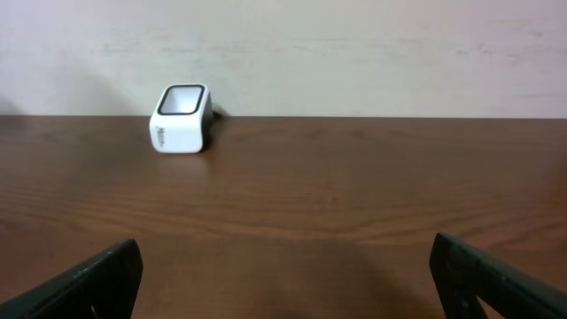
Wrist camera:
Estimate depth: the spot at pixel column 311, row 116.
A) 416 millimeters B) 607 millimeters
B)
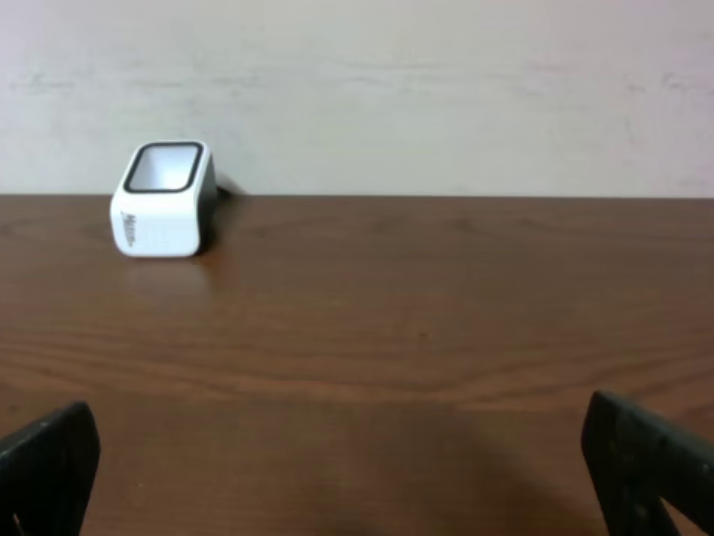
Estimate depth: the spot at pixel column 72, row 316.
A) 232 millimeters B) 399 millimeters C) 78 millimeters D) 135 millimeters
B)
